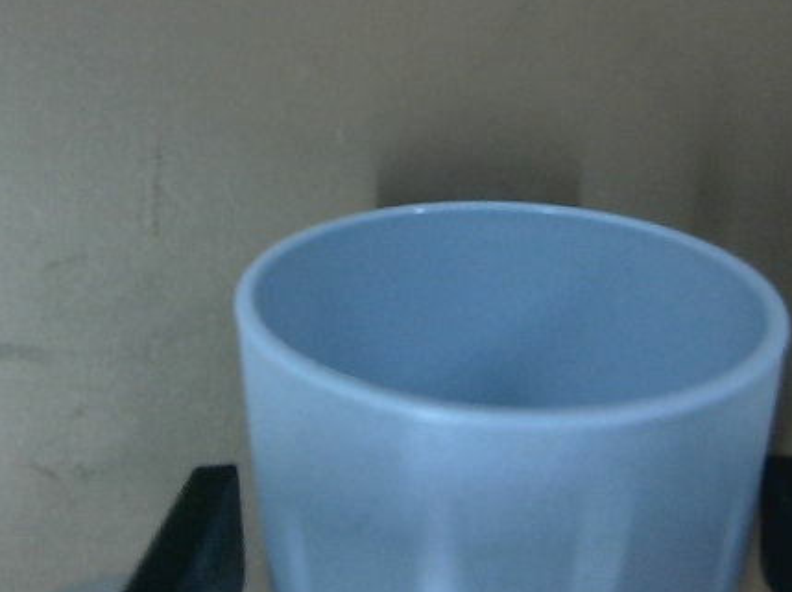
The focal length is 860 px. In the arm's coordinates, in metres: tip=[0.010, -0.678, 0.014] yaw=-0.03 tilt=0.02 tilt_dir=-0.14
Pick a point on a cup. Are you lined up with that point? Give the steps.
Cup: pixel (455, 377)
Where the gripper would land: (489, 445)
Error right in the image ≈ -0.008 m
Error up in the image ≈ 0.018 m
Image right, in the arm's axes = (cos(yaw), sin(yaw)) = (cos(-0.03), sin(-0.03)) = (1.000, -0.030)
Image up, in the arm's axes = (-sin(yaw), cos(yaw)) = (0.030, 1.000)
Move = error right * image right + error up * image up = -0.008 * (1.000, -0.030) + 0.018 * (0.030, 1.000) = (-0.007, 0.018) m
Target = tip + move = (0.010, -0.678) + (-0.007, 0.018) = (0.003, -0.660) m
Length of the move = sqrt((-0.007)^2 + 0.018^2) = 0.019 m
Lined up (within 0.02 m)? 0.019 < 0.02, so yes
